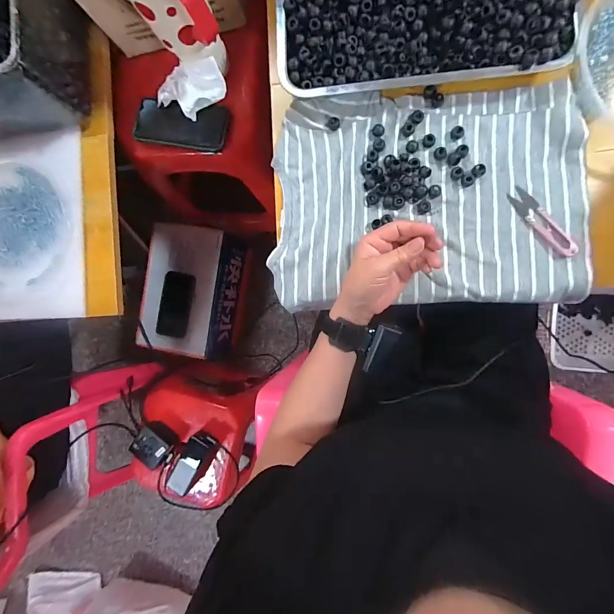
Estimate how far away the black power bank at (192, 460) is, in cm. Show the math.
Opposite edges: (209, 435), (174, 494)
Actual size: about 15.1 cm
Apparent size = sqrt((209 - 174)^2 + (494 - 435)^2) = 69 px
Focal length: about 330 px
Depth = focal length * actual size / apparent size = 330 * 15.1 / 69 = 72.2 cm
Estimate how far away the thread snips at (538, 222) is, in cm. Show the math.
Opposite edges: (514, 187), (575, 254)
Actual size: about 11.0 cm
Apparent size = sqrt((575 - 514)^2 + (254 - 187)^2) = 91 px
Depth = focal length * actual size / apparent size = 330 * 11.0 / 91 = 39.9 cm
